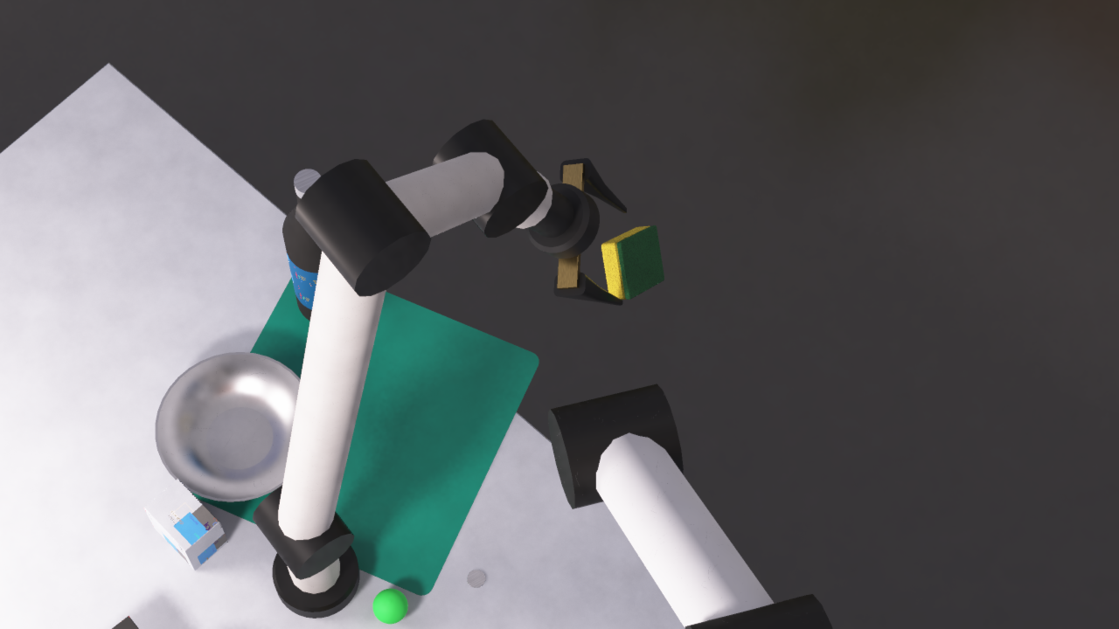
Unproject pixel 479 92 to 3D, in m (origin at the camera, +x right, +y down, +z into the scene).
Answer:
(-0.142, -0.394, 3.235)

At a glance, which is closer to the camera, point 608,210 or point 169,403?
point 169,403

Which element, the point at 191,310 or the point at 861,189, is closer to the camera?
the point at 191,310

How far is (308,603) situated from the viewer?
2046 millimetres

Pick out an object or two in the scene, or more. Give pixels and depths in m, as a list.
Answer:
- ball [390,606]: 2.045 m
- bowl [228,425]: 2.161 m

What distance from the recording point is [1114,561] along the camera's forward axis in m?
2.931

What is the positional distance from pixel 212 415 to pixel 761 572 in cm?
107.6

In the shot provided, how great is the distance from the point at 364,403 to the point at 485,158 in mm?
630

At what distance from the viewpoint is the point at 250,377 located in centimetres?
217.0

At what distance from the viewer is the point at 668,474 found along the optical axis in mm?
1521

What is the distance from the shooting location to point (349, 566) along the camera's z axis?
206.6 centimetres

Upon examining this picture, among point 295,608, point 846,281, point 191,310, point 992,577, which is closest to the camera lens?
point 295,608

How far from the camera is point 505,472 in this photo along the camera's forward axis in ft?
7.078

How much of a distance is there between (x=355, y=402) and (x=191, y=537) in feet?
1.549

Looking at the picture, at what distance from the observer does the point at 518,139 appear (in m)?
3.199

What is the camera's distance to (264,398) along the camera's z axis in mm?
2173

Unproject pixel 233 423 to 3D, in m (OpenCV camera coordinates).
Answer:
(-0.386, 0.129, 2.162)

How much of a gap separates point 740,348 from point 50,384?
126.5 centimetres
